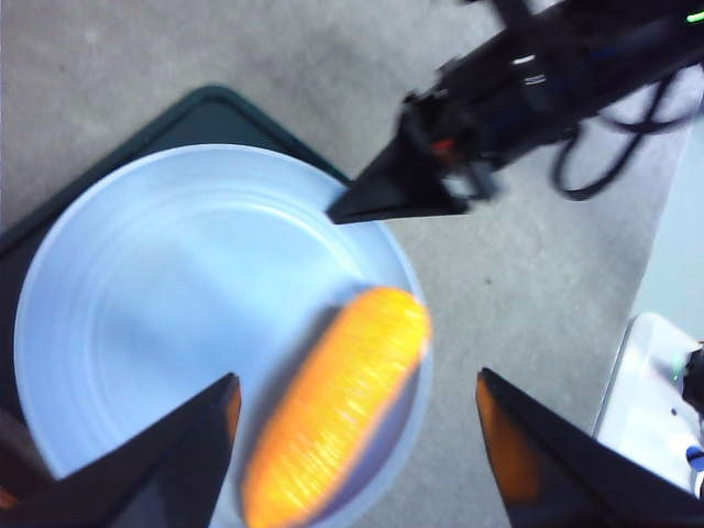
Does the surface at x=658, y=79 fall at a range of less than 37 cm from the camera? Yes
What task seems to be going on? Robot picking up or placing toy food
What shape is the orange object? Long and rounded, like a cylinder
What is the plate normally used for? Holding or serving food
